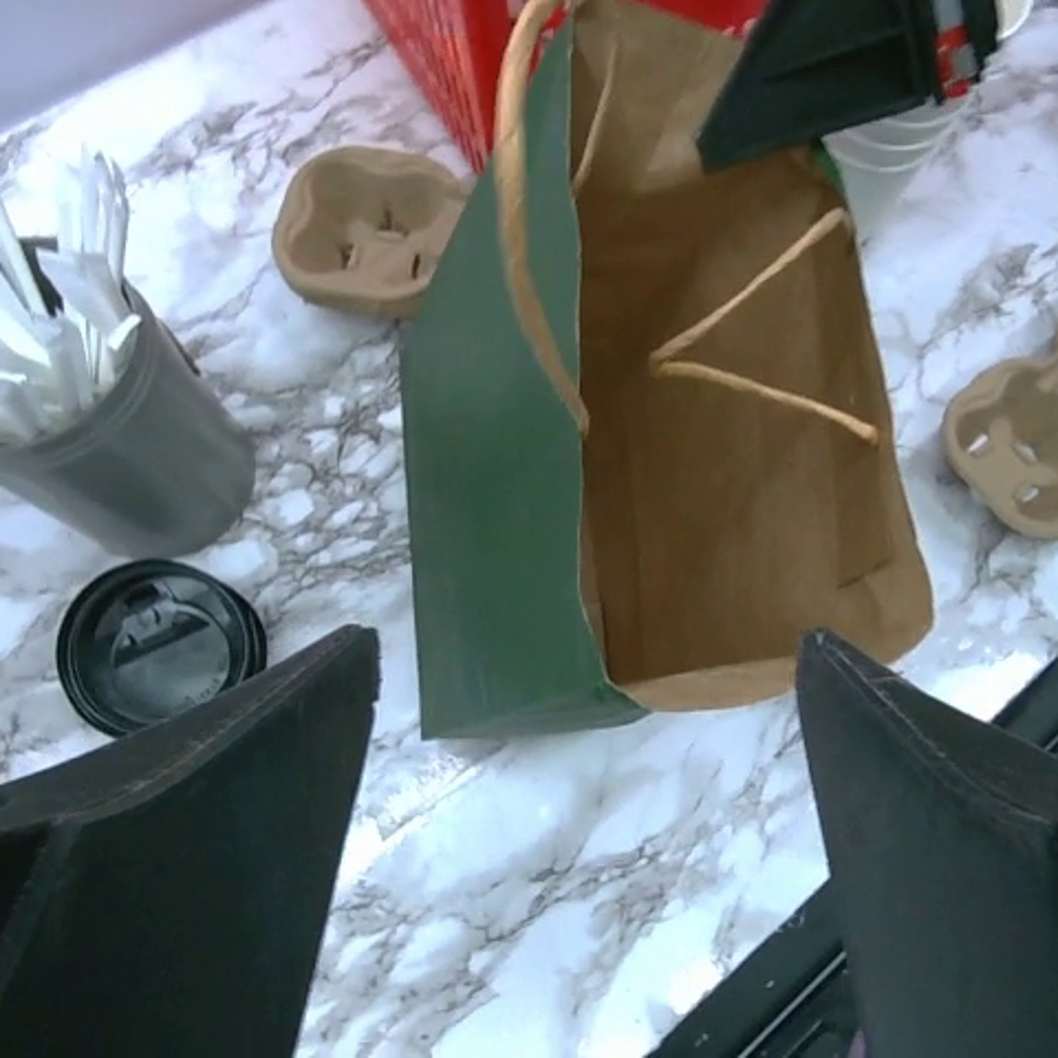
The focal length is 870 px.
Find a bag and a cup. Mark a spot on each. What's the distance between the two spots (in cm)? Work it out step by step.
Bag: at (631, 534), depth ≈ 46.5 cm
Cup: at (153, 472), depth ≈ 42.2 cm
Difference in the image plane ≈ 23.8 cm
Depth difference = 46.5 - 42.2 = 4.3 cm
Distance = sqrt(difference in the image plane^2 + depth difference^2) = sqrt(23.8^2 + 4.3^2) = 24.2 cm
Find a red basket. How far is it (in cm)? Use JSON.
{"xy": [450, 42], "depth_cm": 45.3}
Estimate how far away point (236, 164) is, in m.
0.588
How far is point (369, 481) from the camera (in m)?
0.523
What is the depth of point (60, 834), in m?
0.066
